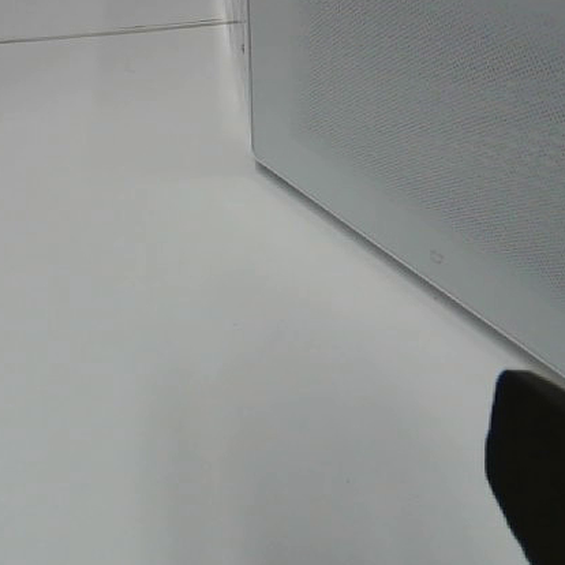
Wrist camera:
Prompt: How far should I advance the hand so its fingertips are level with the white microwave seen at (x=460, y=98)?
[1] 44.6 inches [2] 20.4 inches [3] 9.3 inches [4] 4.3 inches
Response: 3

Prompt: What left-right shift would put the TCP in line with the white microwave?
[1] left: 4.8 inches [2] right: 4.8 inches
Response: 2

